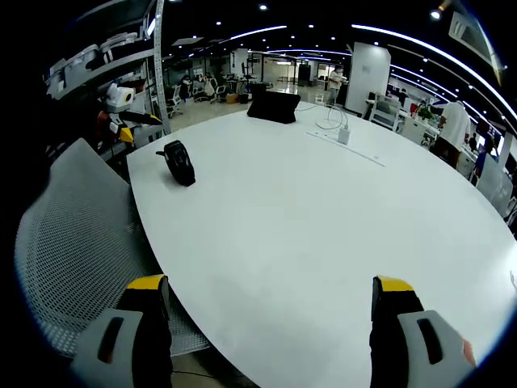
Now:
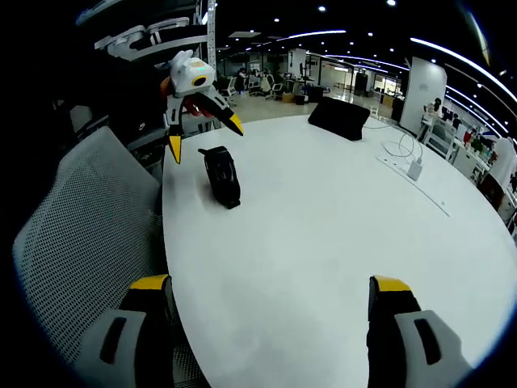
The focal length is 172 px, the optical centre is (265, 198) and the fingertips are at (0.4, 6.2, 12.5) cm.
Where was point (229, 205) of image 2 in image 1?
[187, 183]
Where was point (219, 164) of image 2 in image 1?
[176, 151]
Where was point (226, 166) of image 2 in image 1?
[182, 153]
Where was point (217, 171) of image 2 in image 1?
[175, 158]
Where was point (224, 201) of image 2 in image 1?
[183, 181]
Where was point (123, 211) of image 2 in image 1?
[106, 214]
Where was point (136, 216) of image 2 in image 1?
[117, 217]
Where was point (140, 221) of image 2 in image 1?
[121, 221]
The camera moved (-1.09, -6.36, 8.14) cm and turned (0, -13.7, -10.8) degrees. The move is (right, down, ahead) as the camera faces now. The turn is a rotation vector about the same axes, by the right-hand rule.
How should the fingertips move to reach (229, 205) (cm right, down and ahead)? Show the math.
Match in image 1: (187, 183)
Lens distortion: small
Corrected for the turn = (187, 183) rotated by (0, 13.7, 10.8) degrees = (236, 174)
Shift in y = 174 - 205 = -31 px
Pixels from centre = 174 - 198 = -24 px
Depth = (focal length * move down - pixels from centre * move ahead) / shift = (172 * (-6.36) - (-24) * 8.14) / (-31) = (-1093.92 - (-195.36)) / (-31) = -898.56 / (-31) = 29.0 cm
Right of the camera = (x - centre x) * depth / focal length = (229 - 265) * 29.0 / 172 = -6.1 cm
Down from the camera = (y - centre y) * depth / focal length = (205 - 198) * 29.0 / 172 = 1.2 cm
From the fingertips = (right, down, depth) - fingertips = (-6.1, 1.2, 29.0) - (0.4, 6.2, 12.5) = (-6.5, -5.0, 16.5) cm
Between the fingers? no
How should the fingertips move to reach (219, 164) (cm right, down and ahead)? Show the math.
Match in image 1: (176, 151)
Lens distortion: too large to triangulate
Estimated depth ≈ 26.5 cm
Right of the camera ≈ -7.3 cm
Down from the camera ≈ -5.5 cm
From the fingertips = (right, down, depth) - fingertips = (-7.3, -5.5, 26.5) - (0.4, 6.2, 12.5) = (-7.7, -11.7, 14.0) cm
Between the fingers? no
